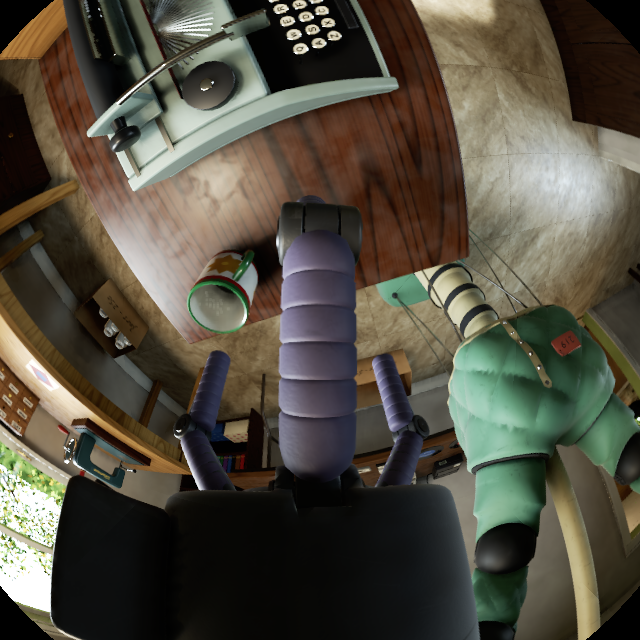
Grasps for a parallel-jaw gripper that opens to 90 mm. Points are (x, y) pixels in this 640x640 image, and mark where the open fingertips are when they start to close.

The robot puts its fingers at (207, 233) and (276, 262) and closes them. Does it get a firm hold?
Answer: No

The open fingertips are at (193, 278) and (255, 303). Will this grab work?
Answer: Yes

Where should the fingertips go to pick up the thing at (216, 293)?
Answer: [[196, 273], [254, 308]]

